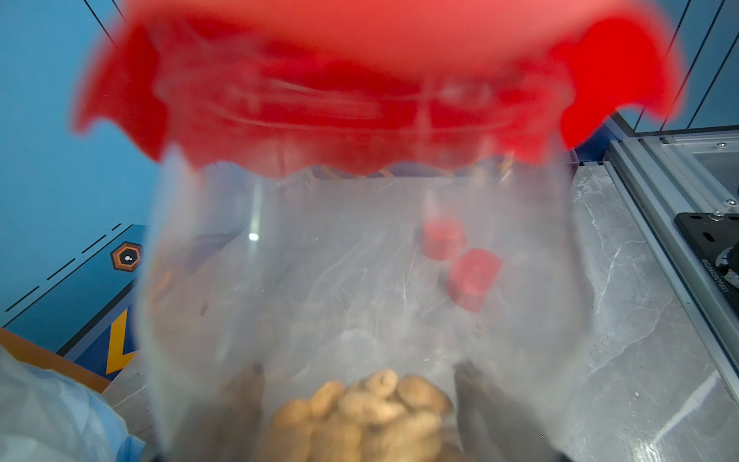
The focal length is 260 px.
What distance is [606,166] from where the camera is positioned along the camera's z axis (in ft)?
1.589

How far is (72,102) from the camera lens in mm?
352

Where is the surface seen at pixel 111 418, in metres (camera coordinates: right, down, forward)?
(-0.152, 0.109, 0.157)

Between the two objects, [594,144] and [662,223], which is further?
[594,144]

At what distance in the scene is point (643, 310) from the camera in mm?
290

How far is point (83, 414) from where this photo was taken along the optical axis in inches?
6.07

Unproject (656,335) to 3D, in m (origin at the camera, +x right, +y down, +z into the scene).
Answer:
(0.310, 0.107, 0.271)

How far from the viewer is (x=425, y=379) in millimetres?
80

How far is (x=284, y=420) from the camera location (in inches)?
2.58

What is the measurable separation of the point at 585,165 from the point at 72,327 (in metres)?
0.863

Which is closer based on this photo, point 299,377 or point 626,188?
point 299,377

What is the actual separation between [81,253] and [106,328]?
4.48 inches

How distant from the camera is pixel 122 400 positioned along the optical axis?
35.9cm

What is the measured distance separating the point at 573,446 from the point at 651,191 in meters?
0.395

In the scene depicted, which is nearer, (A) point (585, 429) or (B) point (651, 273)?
(A) point (585, 429)

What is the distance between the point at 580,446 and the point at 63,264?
624 millimetres

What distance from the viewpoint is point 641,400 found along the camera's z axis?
238 millimetres
